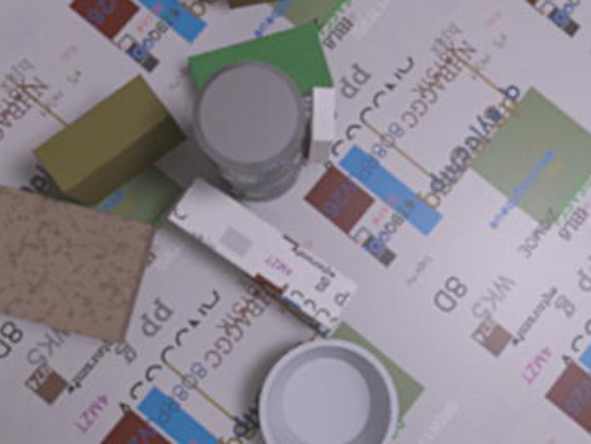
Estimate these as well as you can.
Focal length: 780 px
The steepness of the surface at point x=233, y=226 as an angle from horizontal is 0 degrees.
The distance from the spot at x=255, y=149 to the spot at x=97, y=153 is 109 mm.
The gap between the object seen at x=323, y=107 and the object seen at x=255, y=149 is 4 mm.
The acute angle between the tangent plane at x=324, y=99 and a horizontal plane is 1 degree.
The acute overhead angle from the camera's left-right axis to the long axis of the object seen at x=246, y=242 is 34 degrees.
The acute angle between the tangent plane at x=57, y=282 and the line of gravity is 90 degrees.
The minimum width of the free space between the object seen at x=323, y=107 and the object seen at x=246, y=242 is 48 mm.
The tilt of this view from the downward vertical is 5 degrees.
